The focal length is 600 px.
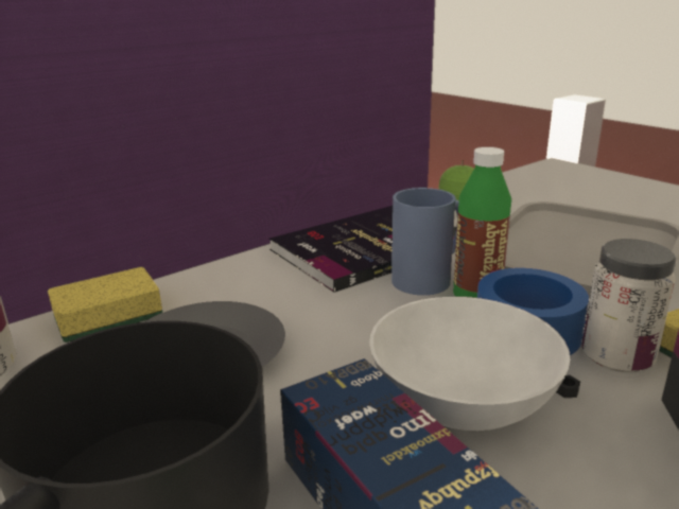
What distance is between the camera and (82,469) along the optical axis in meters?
0.449

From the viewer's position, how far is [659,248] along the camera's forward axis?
535mm

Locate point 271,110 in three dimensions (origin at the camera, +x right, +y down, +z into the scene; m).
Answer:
(-0.134, -0.281, 1.181)

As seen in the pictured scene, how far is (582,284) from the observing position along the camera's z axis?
681 mm

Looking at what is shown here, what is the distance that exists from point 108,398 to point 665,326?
50.0cm

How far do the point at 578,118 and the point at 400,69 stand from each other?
1212 mm

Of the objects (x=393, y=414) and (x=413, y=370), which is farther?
(x=413, y=370)

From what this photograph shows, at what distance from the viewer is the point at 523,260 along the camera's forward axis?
770 mm

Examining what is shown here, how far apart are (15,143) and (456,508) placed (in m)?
0.866

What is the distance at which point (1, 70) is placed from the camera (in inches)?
34.50

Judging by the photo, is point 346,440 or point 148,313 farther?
point 148,313

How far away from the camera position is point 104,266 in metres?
1.066

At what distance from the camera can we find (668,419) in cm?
49.3

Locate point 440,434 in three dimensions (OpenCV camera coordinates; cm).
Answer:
(6.5, 11.5, 38.4)

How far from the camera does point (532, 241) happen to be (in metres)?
0.826

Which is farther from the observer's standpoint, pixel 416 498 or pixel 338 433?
pixel 338 433

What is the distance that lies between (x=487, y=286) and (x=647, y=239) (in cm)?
35.1
